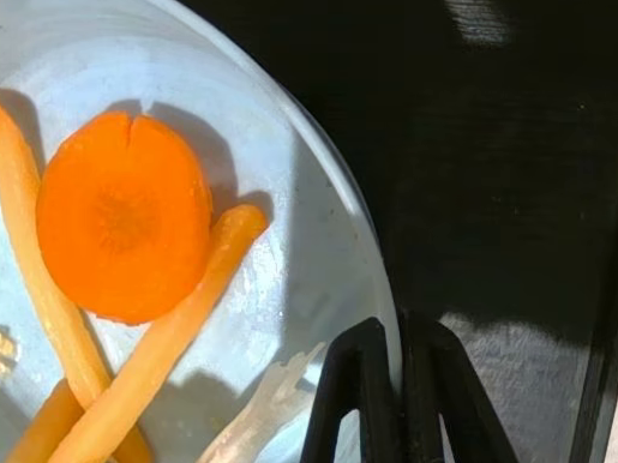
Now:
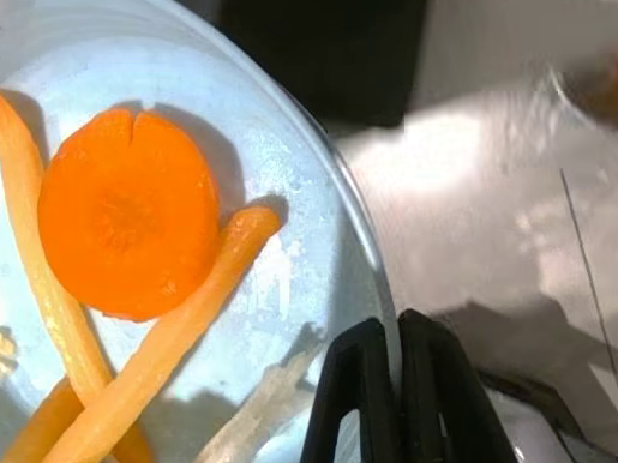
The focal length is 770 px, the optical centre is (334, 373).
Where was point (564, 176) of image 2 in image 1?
hidden
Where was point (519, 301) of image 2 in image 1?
hidden
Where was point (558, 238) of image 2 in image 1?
hidden
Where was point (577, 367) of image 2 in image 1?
out of view
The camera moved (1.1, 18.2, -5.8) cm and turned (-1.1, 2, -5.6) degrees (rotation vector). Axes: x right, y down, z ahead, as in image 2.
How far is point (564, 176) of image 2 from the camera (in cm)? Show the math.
Same point in image 1: hidden, so can't triangulate
Depth by eye ≈ 106.6 cm
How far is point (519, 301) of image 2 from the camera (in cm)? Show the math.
Same point in image 1: hidden, so can't triangulate
Depth by eye ≈ 114.8 cm
